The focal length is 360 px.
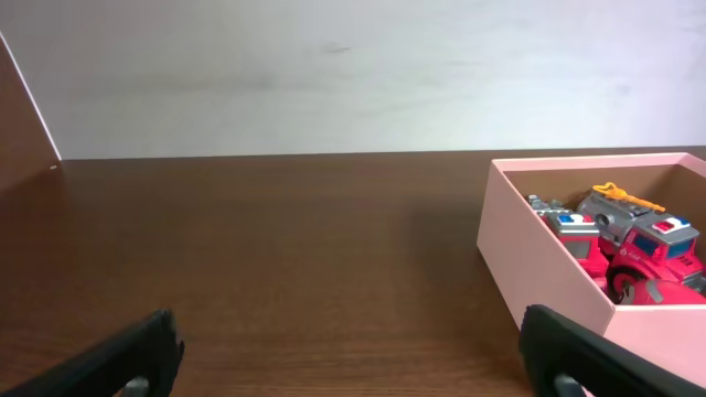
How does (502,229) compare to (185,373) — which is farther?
(502,229)

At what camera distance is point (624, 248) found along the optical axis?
1.010 ft

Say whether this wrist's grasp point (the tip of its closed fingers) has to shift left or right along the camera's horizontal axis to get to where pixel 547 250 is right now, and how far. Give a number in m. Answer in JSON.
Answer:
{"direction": "right", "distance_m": 0.137}

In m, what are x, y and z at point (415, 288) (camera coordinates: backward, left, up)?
(-0.346, -0.059, -0.085)

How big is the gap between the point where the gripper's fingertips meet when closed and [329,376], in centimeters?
20.2

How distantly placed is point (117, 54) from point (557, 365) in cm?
69.9

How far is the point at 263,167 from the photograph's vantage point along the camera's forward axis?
0.60 meters

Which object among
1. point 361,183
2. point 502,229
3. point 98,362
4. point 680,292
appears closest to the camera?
point 98,362

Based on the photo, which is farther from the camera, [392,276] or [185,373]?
[392,276]

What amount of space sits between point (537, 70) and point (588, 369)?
593 millimetres

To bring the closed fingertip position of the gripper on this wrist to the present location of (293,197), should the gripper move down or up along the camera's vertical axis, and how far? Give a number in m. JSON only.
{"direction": "up", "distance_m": 0.036}

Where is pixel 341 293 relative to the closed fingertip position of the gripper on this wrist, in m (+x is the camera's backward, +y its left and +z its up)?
(-0.248, 0.012, -0.056)

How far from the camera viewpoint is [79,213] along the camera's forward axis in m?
0.49

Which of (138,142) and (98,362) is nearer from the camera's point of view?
(98,362)

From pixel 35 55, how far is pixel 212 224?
0.44 meters

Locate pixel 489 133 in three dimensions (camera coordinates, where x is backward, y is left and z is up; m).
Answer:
(-0.612, -0.230, 0.113)

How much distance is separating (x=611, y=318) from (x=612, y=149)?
538 millimetres

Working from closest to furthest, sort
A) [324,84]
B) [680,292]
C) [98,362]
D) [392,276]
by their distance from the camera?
[98,362] < [680,292] < [392,276] < [324,84]

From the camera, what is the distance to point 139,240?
1.406ft

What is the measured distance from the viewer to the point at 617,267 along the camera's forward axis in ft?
1.01

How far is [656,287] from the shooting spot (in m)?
0.26

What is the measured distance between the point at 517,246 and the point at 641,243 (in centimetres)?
10.5

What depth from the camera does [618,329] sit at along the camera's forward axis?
193 millimetres

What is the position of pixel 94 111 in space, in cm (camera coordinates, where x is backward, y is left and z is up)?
(-61.0, 44.8, 15.2)

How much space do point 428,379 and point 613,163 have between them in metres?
0.27

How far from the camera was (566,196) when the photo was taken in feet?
1.19

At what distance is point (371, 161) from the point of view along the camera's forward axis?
600 millimetres
